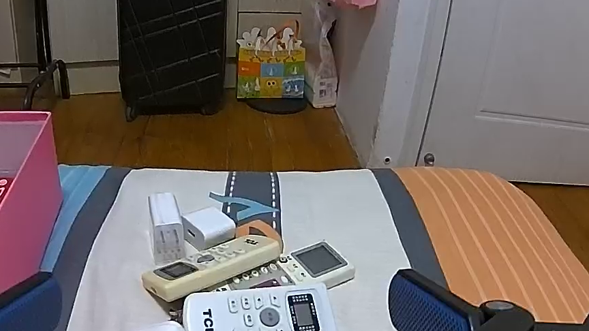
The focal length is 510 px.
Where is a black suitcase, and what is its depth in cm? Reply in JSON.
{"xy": [172, 9], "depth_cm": 158.4}
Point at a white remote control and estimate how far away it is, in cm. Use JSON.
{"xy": [263, 319], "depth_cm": 39.3}
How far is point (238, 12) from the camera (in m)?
1.84
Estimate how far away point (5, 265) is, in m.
0.37
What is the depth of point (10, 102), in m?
1.85
